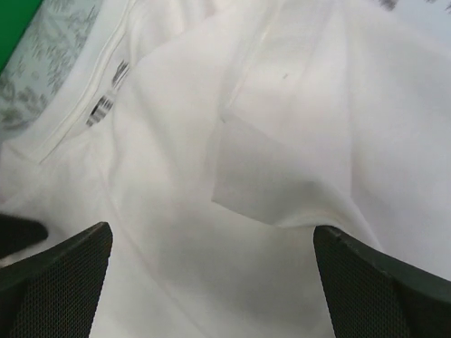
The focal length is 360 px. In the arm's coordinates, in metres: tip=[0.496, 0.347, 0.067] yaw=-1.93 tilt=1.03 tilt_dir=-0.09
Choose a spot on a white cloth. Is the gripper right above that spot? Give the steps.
White cloth: at (213, 310)
Spot straight below the gripper: (247, 228)
Offset right in the picture ≈ -0.020 m
Offset up in the picture ≈ -0.045 m
Picture right, in the arm's axes = (cos(yaw), sin(yaw)) = (cos(-1.93), sin(-1.93)) = (-0.352, -0.936)
Picture up, in the arm's axes = (-sin(yaw), cos(yaw)) = (0.936, -0.352)
Move = offset right × picture right + offset up × picture up = -0.020 × (-0.352, -0.936) + (-0.045) × (0.936, -0.352) = (-0.035, 0.035) m
New position = tip + move = (0.496, 0.347) + (-0.035, 0.035) = (0.461, 0.382) m
Distance to move = √((-0.035)² + 0.035²) = 0.049 m
Lined up (within 0.02 m)? 0.049 ≥ 0.02, so no
